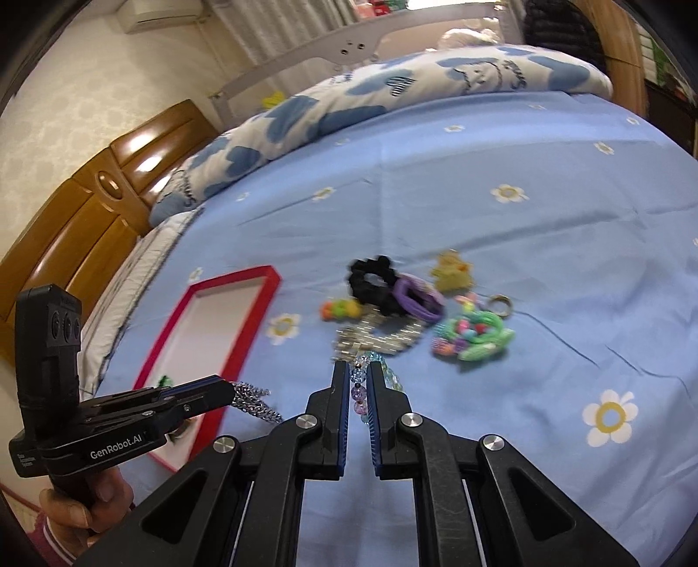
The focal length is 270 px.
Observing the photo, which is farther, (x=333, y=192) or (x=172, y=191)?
(x=172, y=191)

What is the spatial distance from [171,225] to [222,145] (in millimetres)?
390

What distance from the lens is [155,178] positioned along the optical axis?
38.68 inches

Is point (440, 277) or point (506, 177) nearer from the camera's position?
point (440, 277)

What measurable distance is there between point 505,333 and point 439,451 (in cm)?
14.4

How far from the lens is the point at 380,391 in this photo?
0.10 meters

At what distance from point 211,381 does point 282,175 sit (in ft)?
2.16

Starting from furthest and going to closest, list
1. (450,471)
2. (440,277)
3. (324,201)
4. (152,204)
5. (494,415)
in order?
(152,204)
(324,201)
(440,277)
(494,415)
(450,471)

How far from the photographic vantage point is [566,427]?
12.4cm

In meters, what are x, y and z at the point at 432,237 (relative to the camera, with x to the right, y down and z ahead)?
(0.091, -0.074, 0.301)

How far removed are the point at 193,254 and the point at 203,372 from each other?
16.15 inches

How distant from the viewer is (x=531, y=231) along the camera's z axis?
247 millimetres

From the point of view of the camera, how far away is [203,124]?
1.26 metres

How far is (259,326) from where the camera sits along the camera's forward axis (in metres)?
0.31

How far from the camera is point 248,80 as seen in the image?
115.9 cm

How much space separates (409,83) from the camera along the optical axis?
61.6 cm

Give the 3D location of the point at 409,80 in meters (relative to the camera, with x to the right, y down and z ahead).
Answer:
(0.170, -0.680, 0.617)
